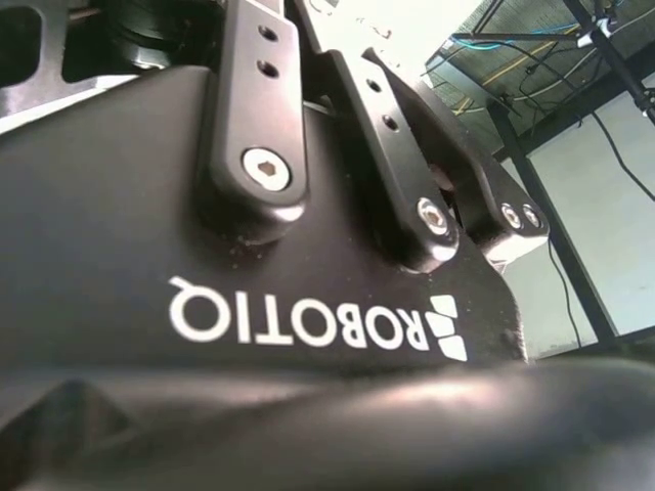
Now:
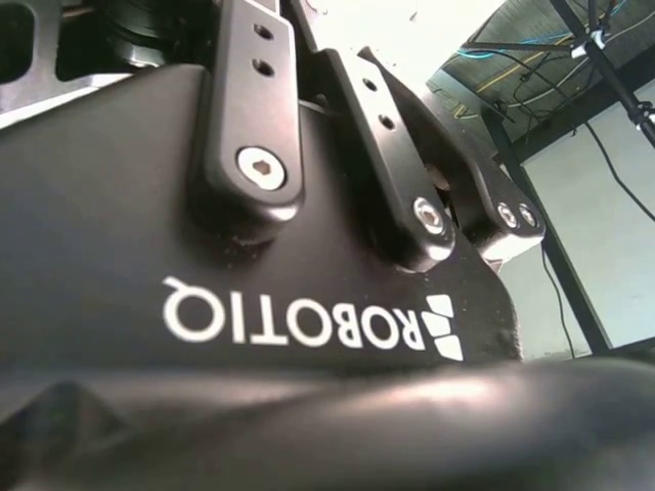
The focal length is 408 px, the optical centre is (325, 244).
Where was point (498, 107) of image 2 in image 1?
[504, 100]
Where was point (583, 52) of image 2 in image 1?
[590, 41]
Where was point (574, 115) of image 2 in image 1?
[581, 106]
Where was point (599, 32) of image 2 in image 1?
[605, 20]
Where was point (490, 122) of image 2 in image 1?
[496, 114]
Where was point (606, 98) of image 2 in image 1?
[613, 88]
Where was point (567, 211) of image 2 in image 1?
[574, 202]
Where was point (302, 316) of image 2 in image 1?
moved
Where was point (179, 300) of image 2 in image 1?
moved
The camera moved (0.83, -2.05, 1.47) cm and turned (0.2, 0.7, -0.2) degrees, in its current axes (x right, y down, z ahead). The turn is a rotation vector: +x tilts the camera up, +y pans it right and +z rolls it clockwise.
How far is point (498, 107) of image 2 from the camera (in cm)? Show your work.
In image 1: (504, 100)
Lens distortion: small
Corrected for the turn = (504, 100) rotated by (-0.2, -0.7, 0.2) degrees = (498, 103)
Parallax in y = 103 - 107 = -4 px, too small to triangulate
Estimated depth ~ 126.5 cm
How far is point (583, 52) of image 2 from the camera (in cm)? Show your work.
In image 1: (590, 41)
Lens distortion: small
Corrected for the turn = (590, 41) rotated by (-0.2, -0.7, 0.2) degrees = (583, 45)
Parallax in y = 45 - 52 = -7 px, too small to triangulate
Estimated depth ~ 75.4 cm
